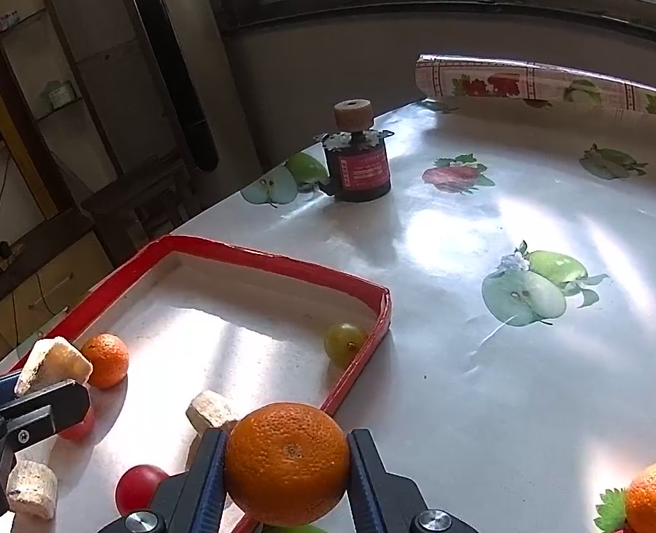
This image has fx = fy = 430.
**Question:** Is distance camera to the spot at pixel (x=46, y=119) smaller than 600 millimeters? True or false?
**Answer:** False

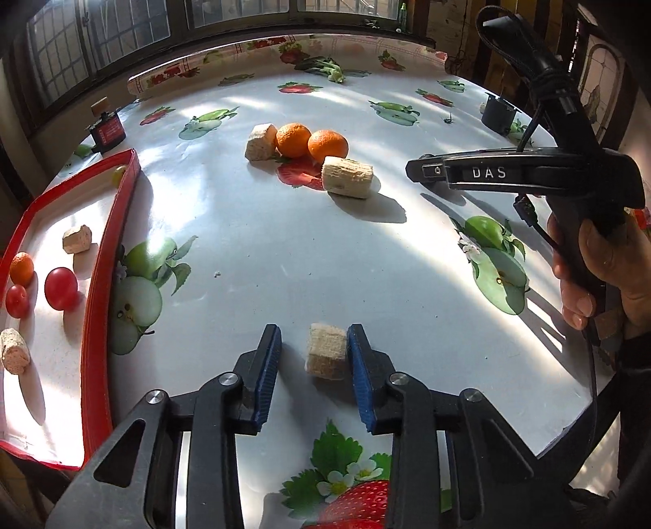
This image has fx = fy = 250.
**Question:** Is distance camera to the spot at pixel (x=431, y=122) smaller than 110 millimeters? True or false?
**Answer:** False

